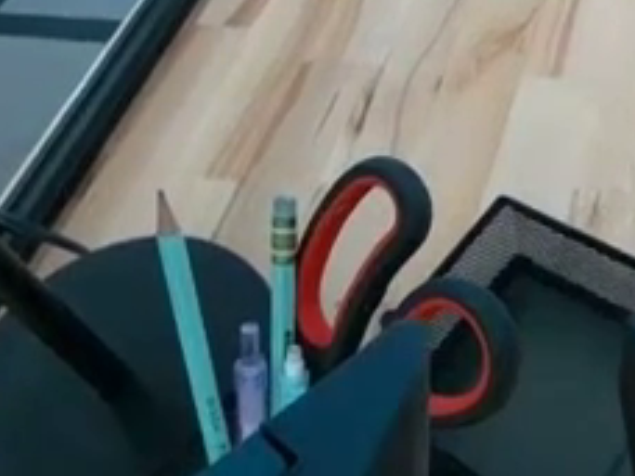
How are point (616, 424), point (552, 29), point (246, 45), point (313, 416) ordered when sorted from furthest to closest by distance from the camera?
point (246, 45) → point (552, 29) → point (616, 424) → point (313, 416)

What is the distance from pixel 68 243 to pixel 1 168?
1484mm

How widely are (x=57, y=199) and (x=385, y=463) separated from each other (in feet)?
1.487

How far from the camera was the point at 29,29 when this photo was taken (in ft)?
7.018

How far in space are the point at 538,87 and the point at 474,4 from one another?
8.2 cm

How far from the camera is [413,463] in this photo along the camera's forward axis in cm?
9.0

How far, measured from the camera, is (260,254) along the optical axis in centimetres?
45.2

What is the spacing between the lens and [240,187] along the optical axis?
1.582 ft

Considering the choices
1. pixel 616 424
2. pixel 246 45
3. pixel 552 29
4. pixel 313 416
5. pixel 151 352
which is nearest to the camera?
pixel 313 416

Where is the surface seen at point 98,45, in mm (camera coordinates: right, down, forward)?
(-464, -418, 2026)

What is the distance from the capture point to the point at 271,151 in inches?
19.35

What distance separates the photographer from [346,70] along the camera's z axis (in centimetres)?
51.3

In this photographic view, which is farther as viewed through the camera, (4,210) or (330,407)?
(4,210)

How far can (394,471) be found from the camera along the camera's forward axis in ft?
0.261

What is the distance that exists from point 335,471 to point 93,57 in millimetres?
2041

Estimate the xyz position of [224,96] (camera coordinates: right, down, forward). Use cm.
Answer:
(-5.2, -8.2, 53.1)

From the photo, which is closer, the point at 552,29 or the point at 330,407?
the point at 330,407

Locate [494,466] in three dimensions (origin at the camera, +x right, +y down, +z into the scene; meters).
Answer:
(0.069, 0.089, 0.349)

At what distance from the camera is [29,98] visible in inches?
78.06

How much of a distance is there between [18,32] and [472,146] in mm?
1903

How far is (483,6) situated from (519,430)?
0.872 ft

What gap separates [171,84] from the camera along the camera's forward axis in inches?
21.60
